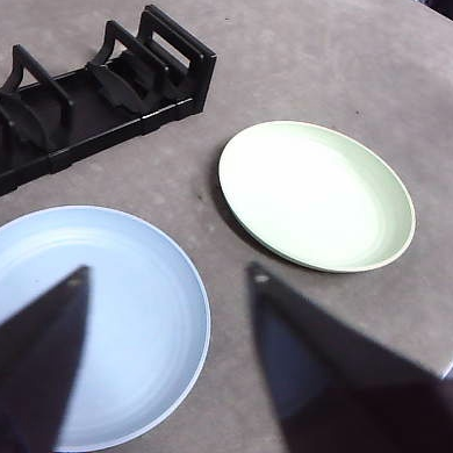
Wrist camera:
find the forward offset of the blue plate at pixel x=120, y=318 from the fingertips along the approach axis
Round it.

9in

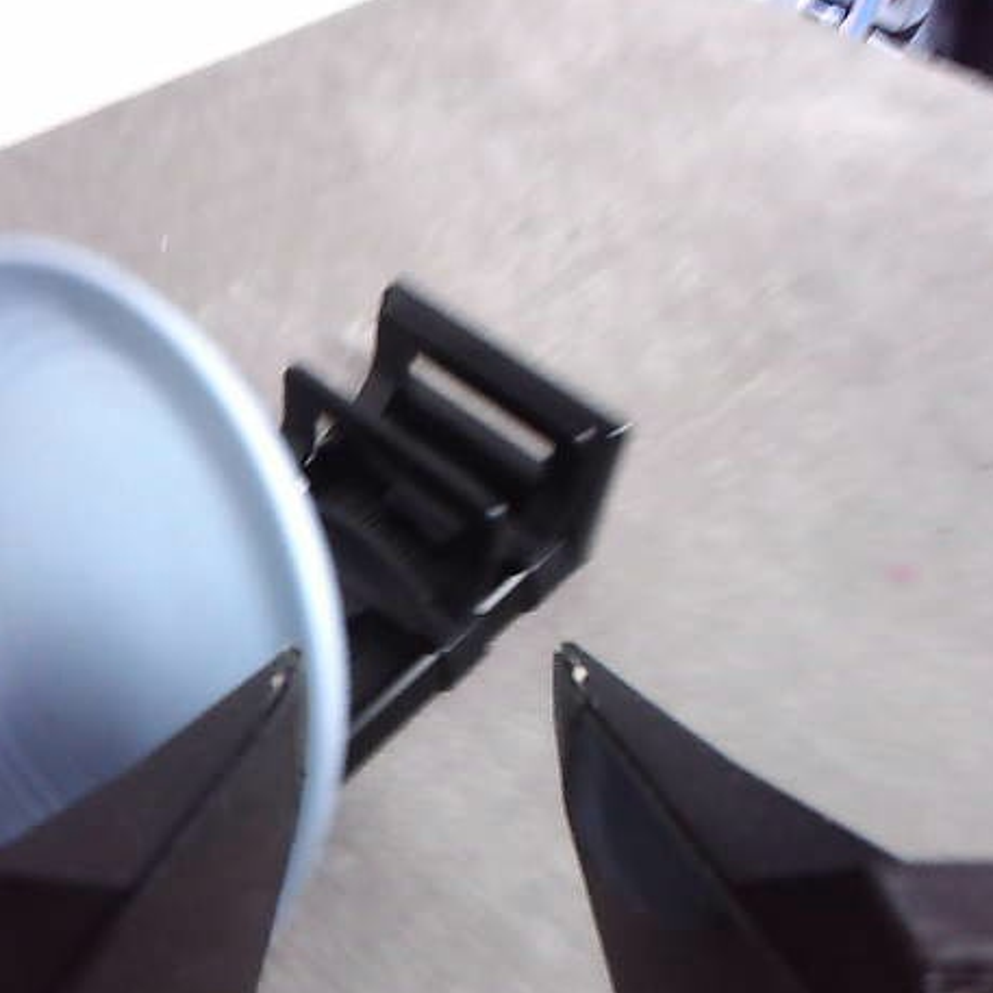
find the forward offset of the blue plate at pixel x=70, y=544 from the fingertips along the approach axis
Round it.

6in

